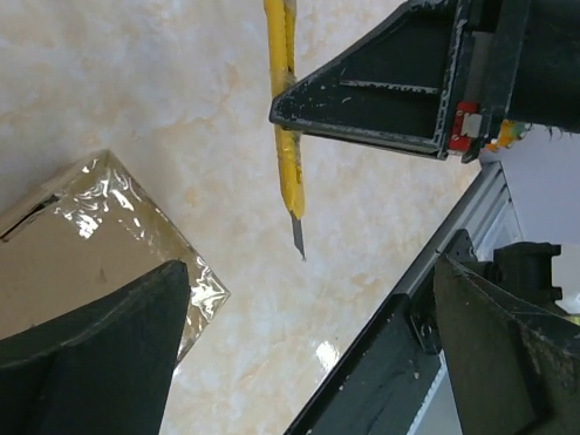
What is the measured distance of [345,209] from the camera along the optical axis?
0.470m

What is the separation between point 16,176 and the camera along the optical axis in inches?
10.23

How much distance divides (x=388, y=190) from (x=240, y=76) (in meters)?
0.230

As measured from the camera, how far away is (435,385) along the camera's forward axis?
1.801ft

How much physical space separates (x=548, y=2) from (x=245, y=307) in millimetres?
283

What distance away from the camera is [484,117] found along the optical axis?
17.5 centimetres

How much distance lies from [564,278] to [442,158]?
1.114 ft

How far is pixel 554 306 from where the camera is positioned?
0.457 metres

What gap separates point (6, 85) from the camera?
0.854ft

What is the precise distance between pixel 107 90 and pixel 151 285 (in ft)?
0.738

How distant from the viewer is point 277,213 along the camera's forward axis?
1.317ft

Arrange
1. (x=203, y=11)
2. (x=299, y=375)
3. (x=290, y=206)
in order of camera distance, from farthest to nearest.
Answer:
(x=299, y=375) → (x=203, y=11) → (x=290, y=206)

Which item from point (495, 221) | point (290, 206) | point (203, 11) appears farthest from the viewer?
point (495, 221)

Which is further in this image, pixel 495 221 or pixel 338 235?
pixel 495 221

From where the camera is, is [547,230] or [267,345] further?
[547,230]

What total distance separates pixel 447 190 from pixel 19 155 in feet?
1.748

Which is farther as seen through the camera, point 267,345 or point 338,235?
point 338,235

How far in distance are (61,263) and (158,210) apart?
5.6 cm

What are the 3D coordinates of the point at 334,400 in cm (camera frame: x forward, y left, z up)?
(42.6, -4.2, -17.0)

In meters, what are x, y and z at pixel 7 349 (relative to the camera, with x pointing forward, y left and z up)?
(0.079, 0.048, -0.022)

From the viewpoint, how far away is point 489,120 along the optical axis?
17.4 cm

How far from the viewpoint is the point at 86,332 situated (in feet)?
0.290

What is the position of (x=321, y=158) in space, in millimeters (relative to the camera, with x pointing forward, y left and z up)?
(451, -31, 58)
